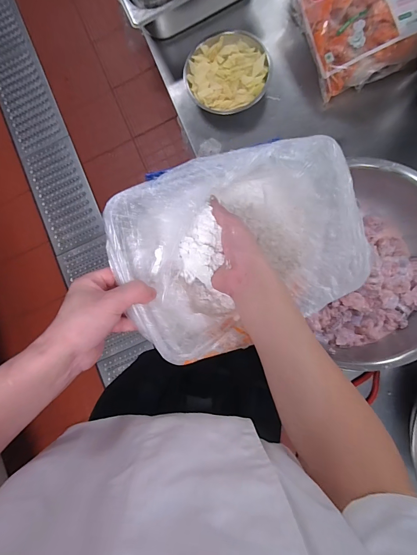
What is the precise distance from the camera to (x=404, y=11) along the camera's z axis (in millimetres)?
573

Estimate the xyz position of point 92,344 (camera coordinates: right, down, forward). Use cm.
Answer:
(-11.1, 6.4, 29.7)

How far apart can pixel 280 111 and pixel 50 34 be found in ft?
5.173

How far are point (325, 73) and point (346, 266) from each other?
1.475ft

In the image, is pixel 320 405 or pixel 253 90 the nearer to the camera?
pixel 320 405

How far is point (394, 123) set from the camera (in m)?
0.651

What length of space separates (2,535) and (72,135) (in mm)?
1695

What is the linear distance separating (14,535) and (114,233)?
0.251m

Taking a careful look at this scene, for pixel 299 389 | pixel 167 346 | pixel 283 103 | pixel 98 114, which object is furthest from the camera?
pixel 98 114

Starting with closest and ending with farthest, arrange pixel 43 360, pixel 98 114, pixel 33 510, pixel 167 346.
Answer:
pixel 33 510 → pixel 43 360 → pixel 167 346 → pixel 98 114

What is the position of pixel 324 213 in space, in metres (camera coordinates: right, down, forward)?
(0.141, -0.077, 0.377)

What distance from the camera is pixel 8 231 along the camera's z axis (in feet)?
5.620

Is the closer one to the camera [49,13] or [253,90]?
[253,90]

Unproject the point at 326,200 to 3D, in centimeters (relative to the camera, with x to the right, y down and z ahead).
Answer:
(14.2, -9.3, 37.4)

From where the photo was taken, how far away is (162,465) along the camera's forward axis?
0.248 metres

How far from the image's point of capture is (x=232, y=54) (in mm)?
674

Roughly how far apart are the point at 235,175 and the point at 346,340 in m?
0.390

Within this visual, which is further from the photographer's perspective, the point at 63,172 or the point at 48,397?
the point at 63,172

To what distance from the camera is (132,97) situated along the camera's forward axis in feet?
4.881

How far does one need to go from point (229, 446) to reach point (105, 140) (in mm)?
1573

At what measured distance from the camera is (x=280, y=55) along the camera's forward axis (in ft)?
2.256

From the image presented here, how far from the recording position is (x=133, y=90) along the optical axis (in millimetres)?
1490

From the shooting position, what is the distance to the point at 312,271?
38.6 centimetres
